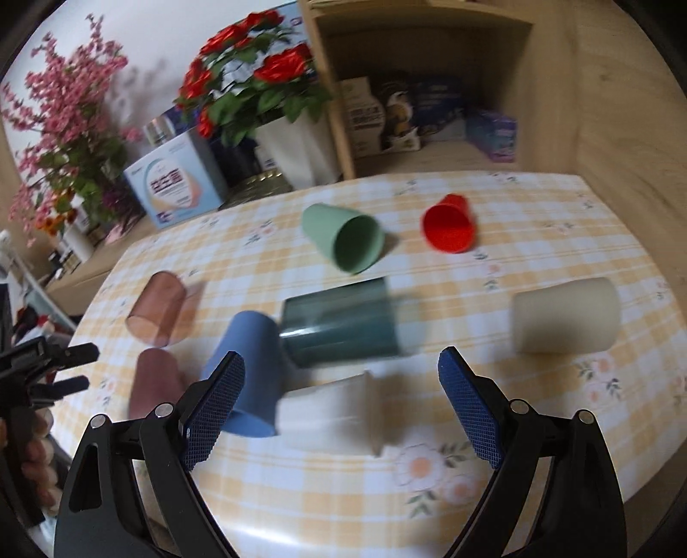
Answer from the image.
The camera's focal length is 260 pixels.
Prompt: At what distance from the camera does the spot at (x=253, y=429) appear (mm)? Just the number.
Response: 202

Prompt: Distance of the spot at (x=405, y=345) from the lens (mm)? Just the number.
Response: 239

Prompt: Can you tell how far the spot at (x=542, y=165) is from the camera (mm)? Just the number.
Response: 407

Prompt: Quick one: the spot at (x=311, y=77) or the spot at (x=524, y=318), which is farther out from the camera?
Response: spot at (x=311, y=77)

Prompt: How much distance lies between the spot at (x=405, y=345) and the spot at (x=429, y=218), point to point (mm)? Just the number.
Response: 159

